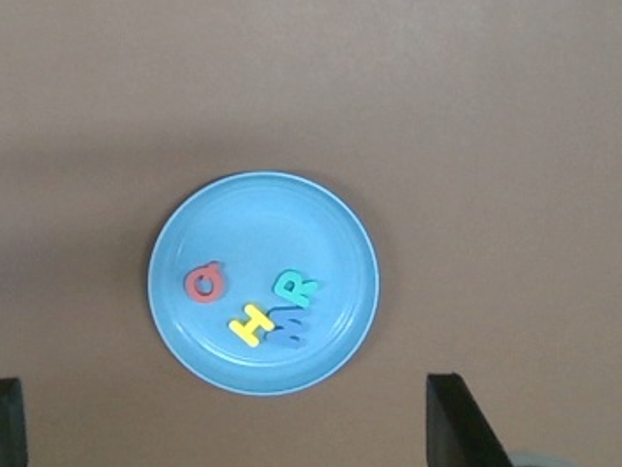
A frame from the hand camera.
Looking at this frame, how far are the fingertips from the blue plate seen at (x=252, y=215) (meters)? Number only.

0.432

